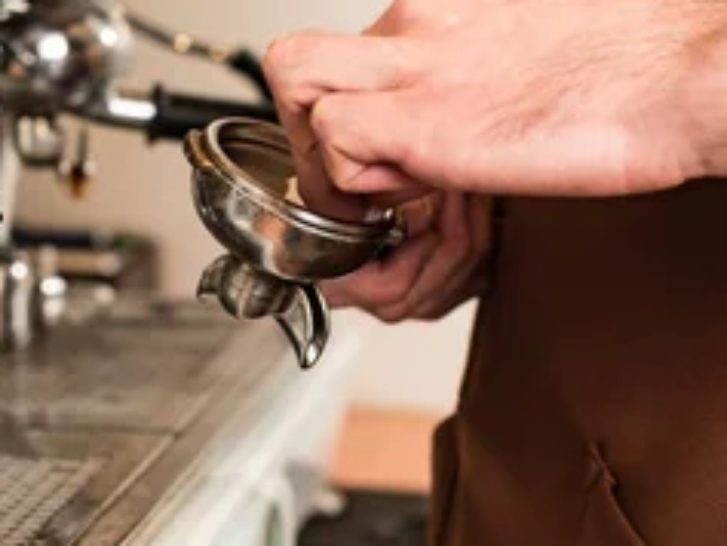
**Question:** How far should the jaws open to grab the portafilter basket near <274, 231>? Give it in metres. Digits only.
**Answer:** 0.08

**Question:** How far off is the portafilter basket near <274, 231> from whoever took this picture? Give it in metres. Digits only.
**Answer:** 1.43

